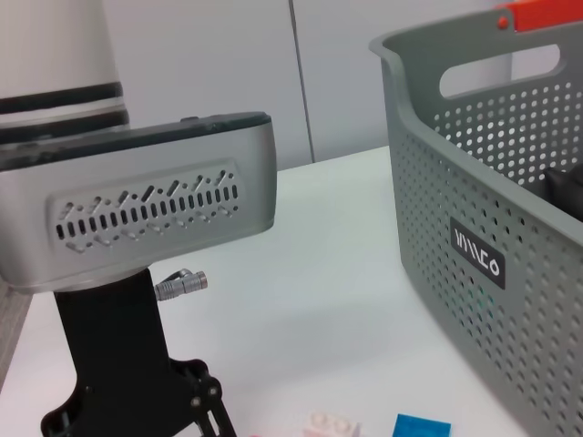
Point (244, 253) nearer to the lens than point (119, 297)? no
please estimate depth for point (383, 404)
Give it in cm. 35.7 cm
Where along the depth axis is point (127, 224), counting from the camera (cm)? 20.3 cm
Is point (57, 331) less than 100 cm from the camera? yes
